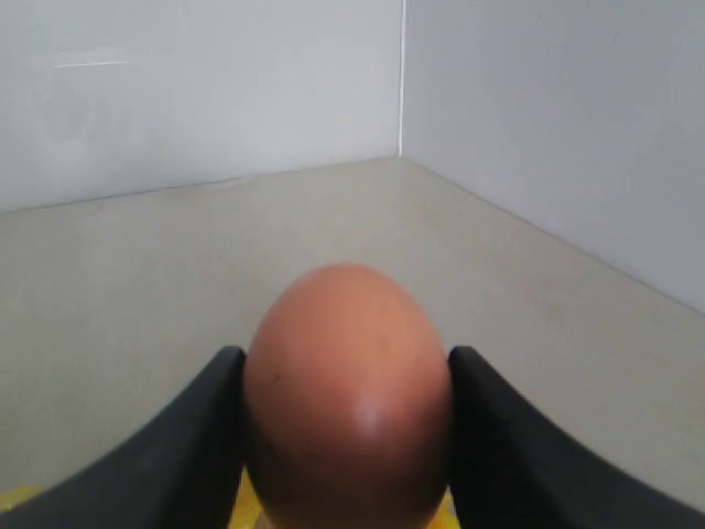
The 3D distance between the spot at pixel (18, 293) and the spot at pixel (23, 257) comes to 76 millimetres.
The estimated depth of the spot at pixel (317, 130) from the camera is 716 millimetres.
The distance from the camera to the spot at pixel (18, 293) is 447 millimetres.
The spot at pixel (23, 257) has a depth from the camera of 509 millimetres.
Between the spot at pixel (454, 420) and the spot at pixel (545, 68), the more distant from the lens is the spot at pixel (545, 68).
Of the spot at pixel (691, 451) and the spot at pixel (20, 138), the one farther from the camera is the spot at pixel (20, 138).
